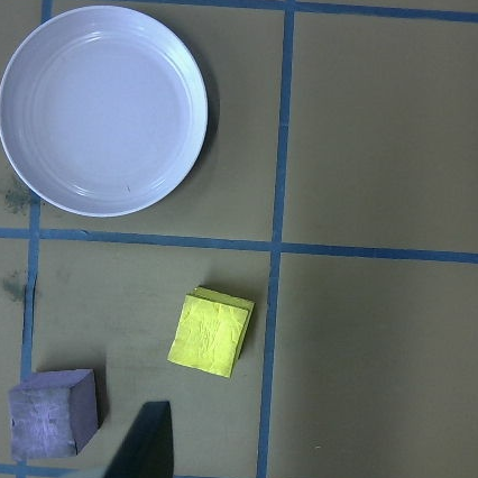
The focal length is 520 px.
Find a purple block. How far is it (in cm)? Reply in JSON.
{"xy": [52, 405], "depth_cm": 45.9}
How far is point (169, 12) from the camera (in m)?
0.515
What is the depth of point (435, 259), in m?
0.517
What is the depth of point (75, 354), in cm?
51.8
